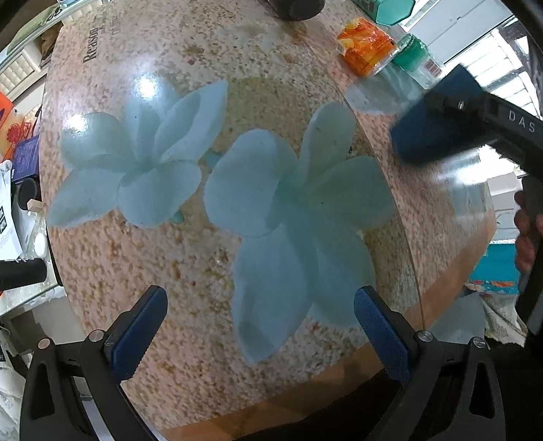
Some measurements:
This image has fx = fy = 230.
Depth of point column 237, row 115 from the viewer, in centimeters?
Roughly 18.1 centimeters
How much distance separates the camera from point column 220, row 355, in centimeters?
Roughly 15.9 centimeters
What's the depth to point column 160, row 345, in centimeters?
Roughly 14.8 centimeters
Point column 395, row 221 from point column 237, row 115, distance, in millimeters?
Roughly 188 millimeters
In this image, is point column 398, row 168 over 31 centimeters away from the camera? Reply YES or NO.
NO
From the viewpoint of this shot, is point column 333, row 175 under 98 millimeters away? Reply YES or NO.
NO
